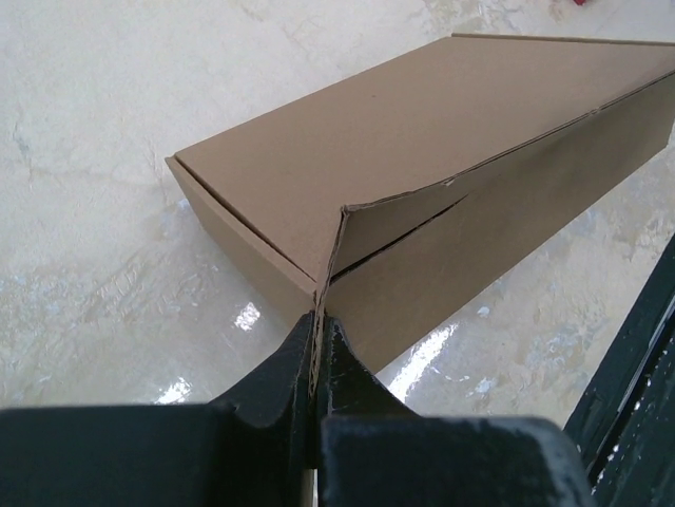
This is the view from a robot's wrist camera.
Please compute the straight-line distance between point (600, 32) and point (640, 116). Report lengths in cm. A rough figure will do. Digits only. 30
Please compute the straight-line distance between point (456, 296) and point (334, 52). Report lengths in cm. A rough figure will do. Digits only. 29
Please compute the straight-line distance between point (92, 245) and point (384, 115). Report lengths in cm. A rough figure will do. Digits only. 23
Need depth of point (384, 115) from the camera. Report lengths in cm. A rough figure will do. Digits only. 24
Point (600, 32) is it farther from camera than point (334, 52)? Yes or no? yes
